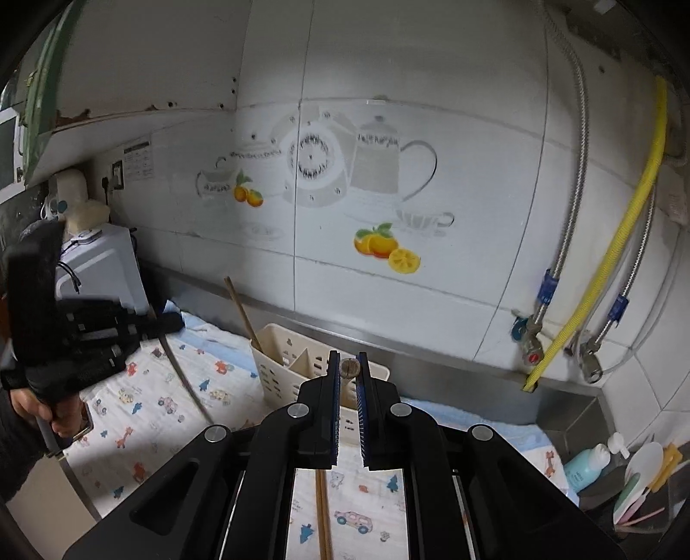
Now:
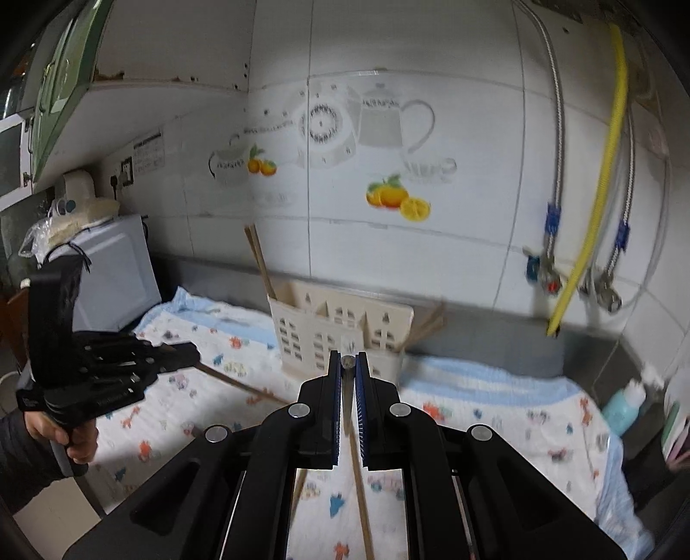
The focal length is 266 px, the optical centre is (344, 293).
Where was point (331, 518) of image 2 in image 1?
[301, 544]
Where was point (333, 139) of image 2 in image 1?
[322, 176]
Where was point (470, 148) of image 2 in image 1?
[471, 202]
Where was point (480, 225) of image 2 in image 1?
[470, 284]
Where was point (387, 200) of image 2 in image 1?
[376, 249]
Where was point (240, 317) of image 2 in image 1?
[226, 340]
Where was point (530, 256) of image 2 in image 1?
[518, 317]
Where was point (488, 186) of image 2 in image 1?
[485, 245]
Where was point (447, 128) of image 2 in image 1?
[450, 177]
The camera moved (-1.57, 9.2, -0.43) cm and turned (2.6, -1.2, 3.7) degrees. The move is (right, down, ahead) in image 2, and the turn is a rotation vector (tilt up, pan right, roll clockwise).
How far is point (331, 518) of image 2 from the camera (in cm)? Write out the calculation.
Match in image 1: (301, 544)
Lens distortion: too large to triangulate
Depth by eye ~ 21.8 cm
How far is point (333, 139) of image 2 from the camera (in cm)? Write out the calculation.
Match in image 1: (322, 176)
Lens distortion: too large to triangulate
Depth by eye ~ 36.6 cm
